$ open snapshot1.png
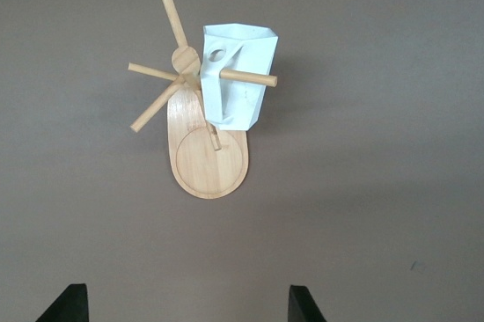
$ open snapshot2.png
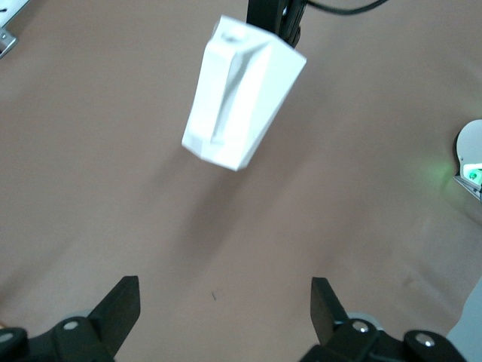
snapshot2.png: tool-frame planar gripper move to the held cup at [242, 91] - 0.4 inches to the right, then 5.8 inches up.
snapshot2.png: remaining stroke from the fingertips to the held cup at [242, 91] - 6.1 inches.
